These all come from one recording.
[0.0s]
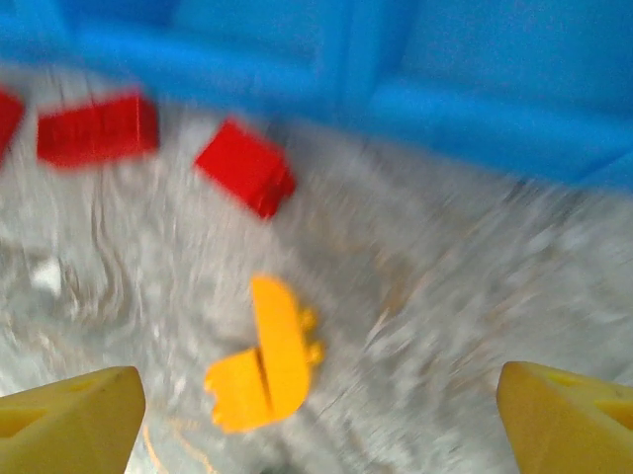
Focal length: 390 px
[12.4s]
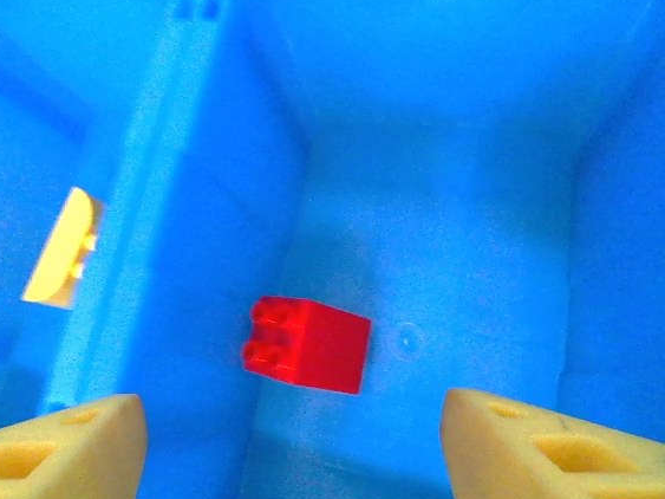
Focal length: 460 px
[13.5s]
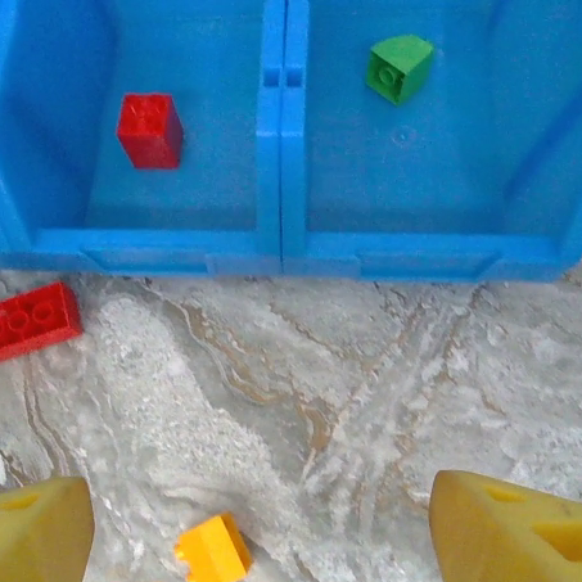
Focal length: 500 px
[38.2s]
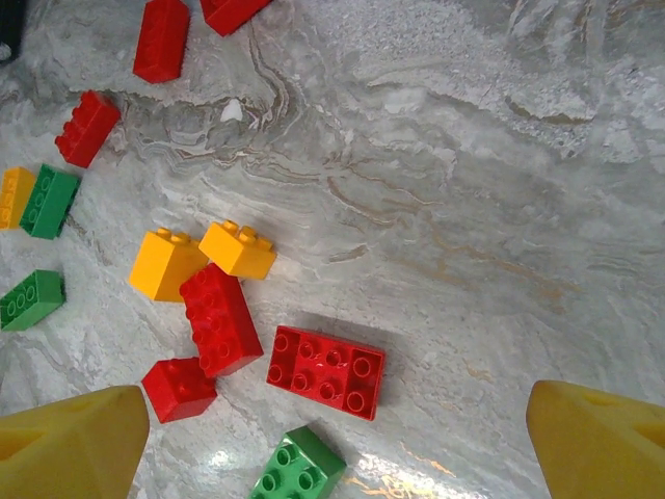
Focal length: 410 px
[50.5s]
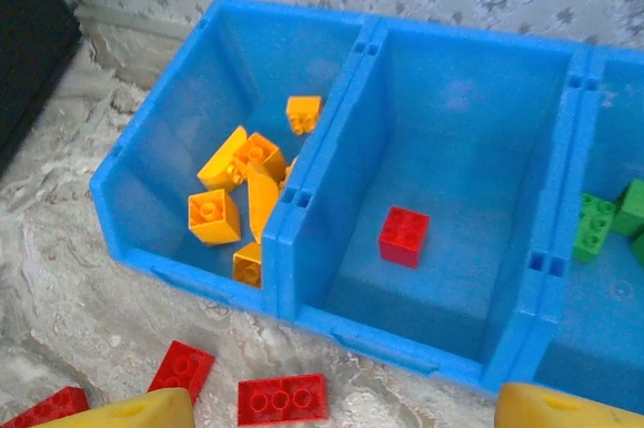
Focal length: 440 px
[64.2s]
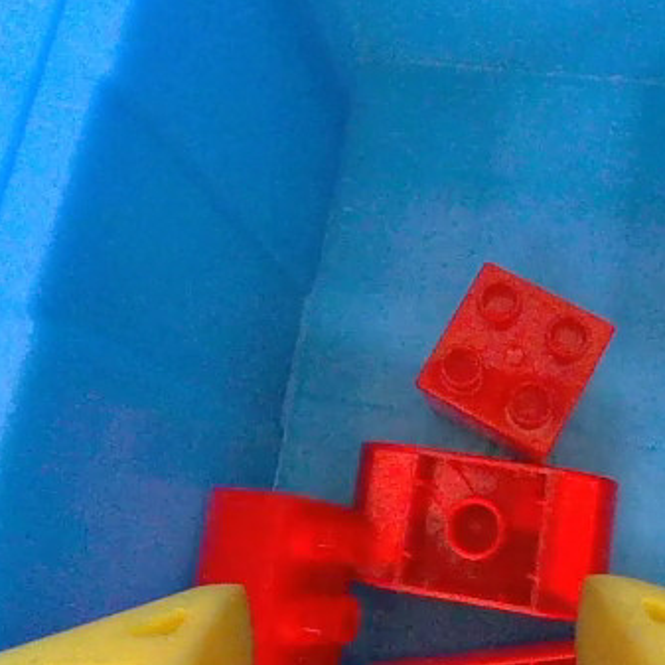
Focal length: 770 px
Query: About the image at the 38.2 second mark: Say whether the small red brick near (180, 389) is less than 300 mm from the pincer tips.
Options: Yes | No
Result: Yes
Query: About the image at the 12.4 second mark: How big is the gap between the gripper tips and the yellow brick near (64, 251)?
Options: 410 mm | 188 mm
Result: 188 mm
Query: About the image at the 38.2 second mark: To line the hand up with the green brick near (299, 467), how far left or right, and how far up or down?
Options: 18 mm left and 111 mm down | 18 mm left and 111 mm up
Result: 18 mm left and 111 mm down
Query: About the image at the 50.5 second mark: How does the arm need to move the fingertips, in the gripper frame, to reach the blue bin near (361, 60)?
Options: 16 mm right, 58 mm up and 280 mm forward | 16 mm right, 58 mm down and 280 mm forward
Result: 16 mm right, 58 mm up and 280 mm forward
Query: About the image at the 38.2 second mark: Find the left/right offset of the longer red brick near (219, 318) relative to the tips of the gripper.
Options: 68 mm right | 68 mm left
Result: 68 mm left
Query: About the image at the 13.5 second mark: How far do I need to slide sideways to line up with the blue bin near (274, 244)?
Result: 9 mm right
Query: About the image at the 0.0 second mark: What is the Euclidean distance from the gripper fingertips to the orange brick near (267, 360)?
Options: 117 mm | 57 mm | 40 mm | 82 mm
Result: 82 mm
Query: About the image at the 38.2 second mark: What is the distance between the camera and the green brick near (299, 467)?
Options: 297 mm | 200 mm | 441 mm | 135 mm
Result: 200 mm
